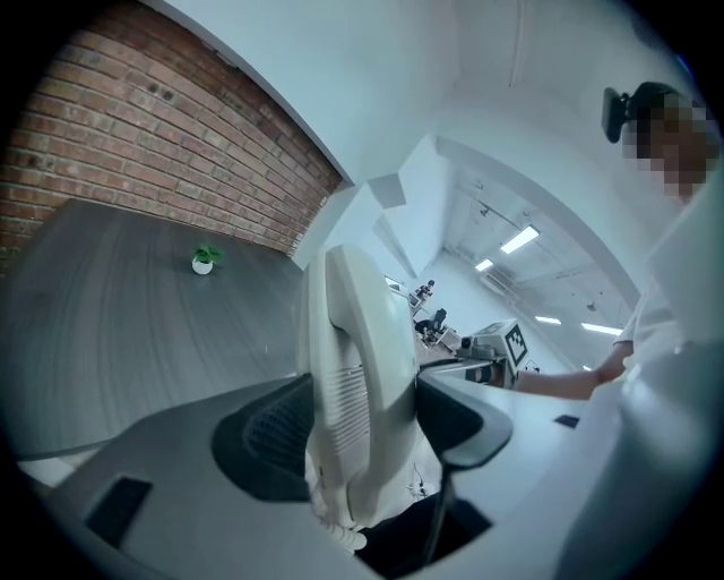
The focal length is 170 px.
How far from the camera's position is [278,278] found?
760mm

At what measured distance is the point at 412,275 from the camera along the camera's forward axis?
466.9 centimetres

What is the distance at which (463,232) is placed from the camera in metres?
3.926

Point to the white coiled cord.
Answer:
(353, 540)

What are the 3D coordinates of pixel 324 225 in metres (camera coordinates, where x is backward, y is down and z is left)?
(-1.123, -0.449, 0.263)

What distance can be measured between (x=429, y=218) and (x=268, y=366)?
9.495 ft

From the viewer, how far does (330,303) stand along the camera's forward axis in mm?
109

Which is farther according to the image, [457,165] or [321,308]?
[457,165]

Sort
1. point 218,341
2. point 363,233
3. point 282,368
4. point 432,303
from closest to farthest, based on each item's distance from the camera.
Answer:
point 218,341, point 282,368, point 363,233, point 432,303

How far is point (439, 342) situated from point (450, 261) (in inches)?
102.00

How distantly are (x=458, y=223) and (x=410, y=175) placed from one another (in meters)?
3.415

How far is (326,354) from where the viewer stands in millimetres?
104

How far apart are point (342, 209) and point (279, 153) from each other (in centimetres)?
51.2

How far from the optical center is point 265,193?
0.771 metres

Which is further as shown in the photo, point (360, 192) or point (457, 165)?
point (457, 165)

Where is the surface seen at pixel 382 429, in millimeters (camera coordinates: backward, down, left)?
(-89, 87, -13)

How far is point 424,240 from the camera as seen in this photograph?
314.7 centimetres

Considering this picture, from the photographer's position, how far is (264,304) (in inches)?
20.72
